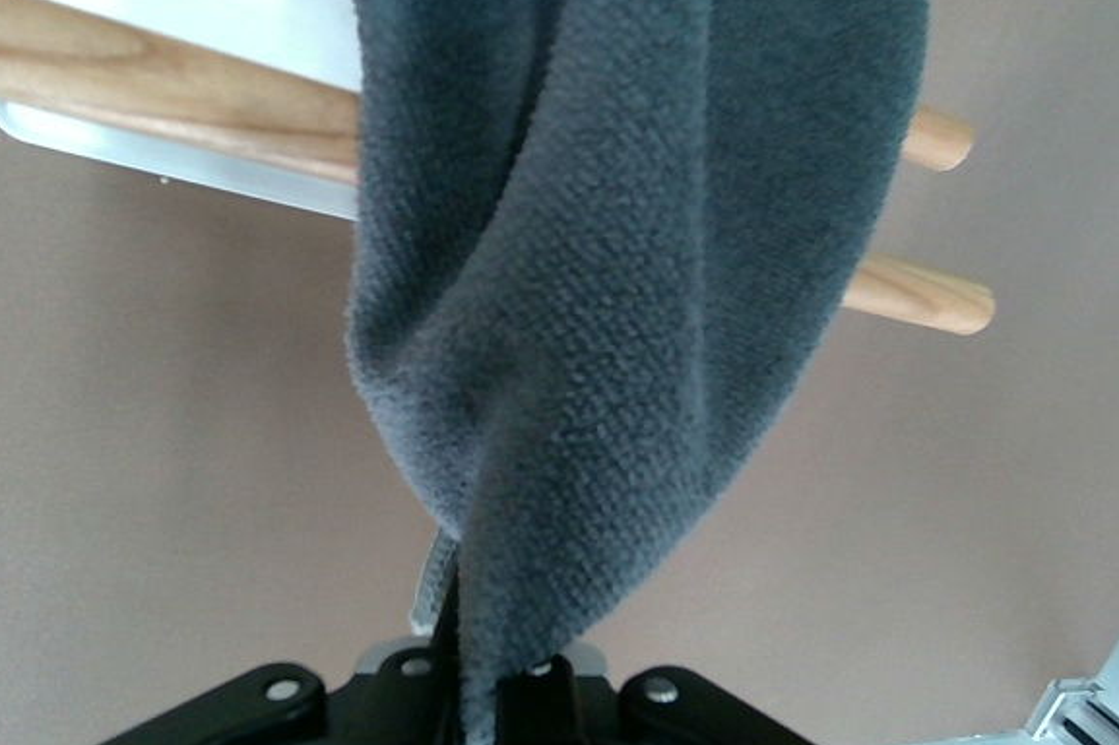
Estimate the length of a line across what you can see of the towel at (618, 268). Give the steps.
Real size ~ 9.4 cm
Edges: (352, 310), (871, 230)
Size in the image = sqrt((871 - 352)**2 + (310 - 230)**2) = 525 px
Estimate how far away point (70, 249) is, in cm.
22.5
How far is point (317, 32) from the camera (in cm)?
22.7
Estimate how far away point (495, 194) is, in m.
0.122
